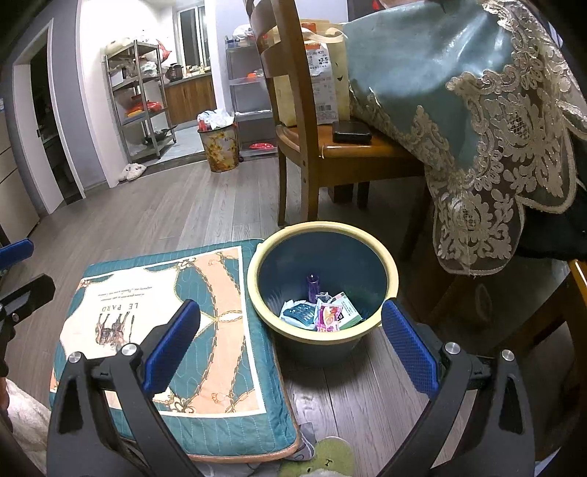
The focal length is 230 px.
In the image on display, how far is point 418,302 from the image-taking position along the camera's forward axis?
44.9 centimetres

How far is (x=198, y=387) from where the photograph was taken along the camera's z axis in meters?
0.261

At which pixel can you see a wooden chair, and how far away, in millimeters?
(312,121), 361 millimeters

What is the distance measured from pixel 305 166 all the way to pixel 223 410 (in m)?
0.449

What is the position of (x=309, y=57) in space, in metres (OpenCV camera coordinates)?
(0.045, -0.435, 0.406)

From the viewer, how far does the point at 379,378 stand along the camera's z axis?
1.475 ft

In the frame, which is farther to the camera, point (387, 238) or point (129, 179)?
point (129, 179)

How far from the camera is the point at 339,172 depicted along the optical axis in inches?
17.76

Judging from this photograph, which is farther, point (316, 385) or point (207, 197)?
point (207, 197)

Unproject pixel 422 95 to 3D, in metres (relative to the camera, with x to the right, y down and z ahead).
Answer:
(0.207, -0.226, 0.255)

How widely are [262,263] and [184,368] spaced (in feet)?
0.777

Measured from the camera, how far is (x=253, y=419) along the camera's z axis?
0.226m

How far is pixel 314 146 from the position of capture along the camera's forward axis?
39.8 cm

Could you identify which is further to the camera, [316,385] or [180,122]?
[180,122]

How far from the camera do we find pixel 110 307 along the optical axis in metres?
0.364

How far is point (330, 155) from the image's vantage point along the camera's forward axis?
420 mm

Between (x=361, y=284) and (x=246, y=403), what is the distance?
35.3 centimetres

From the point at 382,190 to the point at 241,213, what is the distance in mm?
719

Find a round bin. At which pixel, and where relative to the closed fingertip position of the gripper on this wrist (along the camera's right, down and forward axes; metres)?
(390, 269), offset (0.176, 0.016, 0.240)

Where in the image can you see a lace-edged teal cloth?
(477, 109)

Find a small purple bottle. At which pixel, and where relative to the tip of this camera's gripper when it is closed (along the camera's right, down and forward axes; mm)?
(312, 288), offset (52, 83, 417)
